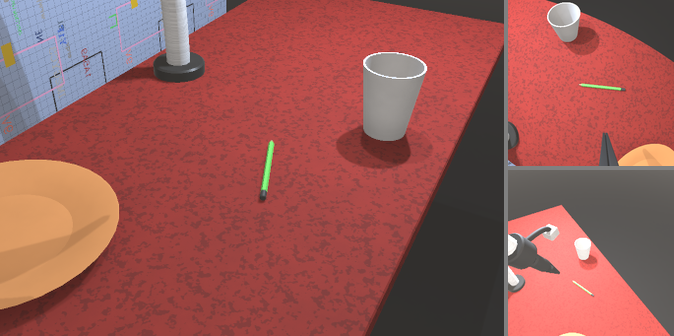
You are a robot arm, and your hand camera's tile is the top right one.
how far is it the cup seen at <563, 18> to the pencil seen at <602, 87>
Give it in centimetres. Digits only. 24
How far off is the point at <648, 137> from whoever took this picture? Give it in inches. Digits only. 14
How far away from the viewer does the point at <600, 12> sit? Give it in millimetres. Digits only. 1320
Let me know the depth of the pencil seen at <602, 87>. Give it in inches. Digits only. 15
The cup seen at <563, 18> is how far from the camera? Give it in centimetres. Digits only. 38
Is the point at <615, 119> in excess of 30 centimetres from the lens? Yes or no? Yes.
